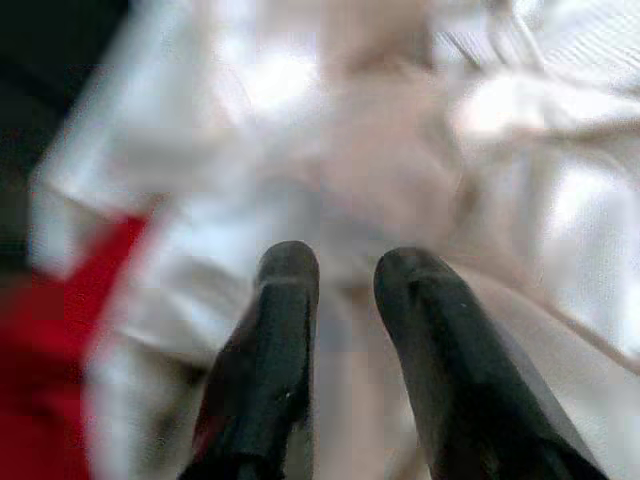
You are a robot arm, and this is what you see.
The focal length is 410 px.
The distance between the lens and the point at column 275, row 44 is 16.6 cm.
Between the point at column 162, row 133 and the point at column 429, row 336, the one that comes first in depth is the point at column 429, row 336.
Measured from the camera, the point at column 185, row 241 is 16.3 cm away.
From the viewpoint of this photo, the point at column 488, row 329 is 6.6 cm away.
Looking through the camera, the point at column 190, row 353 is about 13.9 cm away.
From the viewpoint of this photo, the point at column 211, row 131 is 17.2 cm away.
